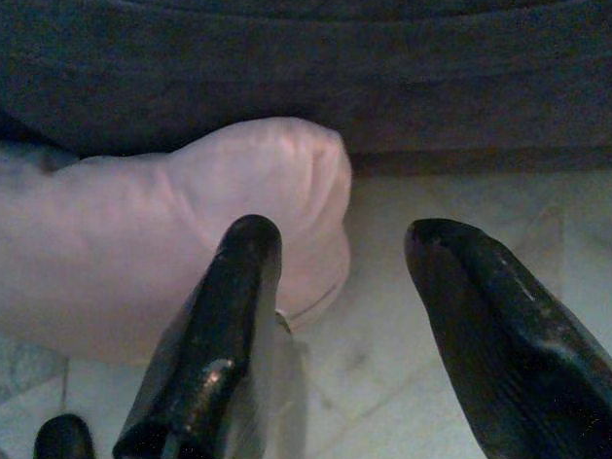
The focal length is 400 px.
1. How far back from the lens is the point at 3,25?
Depth: 21.4 centimetres.
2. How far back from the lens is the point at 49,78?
Depth: 24.4 centimetres.
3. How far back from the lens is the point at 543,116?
Depth: 28.9 centimetres.
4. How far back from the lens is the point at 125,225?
Depth: 28.7 centimetres.
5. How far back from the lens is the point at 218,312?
Depth: 6.1 centimetres.
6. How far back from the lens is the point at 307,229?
Depth: 30.5 centimetres.
